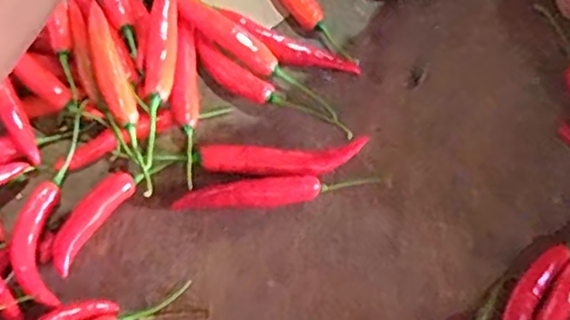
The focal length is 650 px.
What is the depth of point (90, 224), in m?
0.500
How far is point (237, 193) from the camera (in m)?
0.507
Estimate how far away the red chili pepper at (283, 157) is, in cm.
52.7
